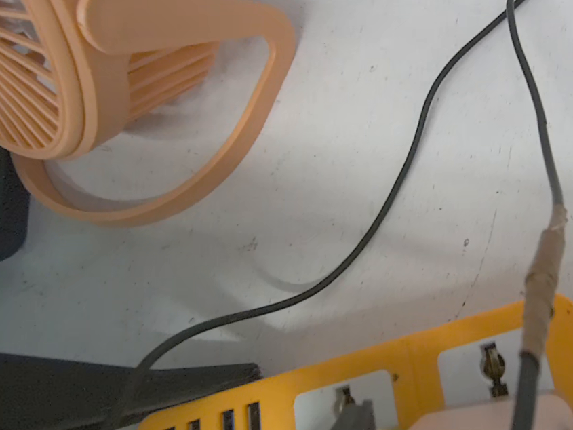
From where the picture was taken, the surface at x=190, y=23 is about 16.9 centimetres away.
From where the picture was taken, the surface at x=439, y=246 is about 17.7 centimetres away.
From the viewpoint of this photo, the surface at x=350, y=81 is 20.9 centimetres away.
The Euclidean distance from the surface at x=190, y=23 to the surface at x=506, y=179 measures 12.8 centimetres.
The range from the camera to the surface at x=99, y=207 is 25.1 centimetres.
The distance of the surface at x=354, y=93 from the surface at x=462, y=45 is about 5.4 centimetres.
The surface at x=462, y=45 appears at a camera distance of 18.7 centimetres.
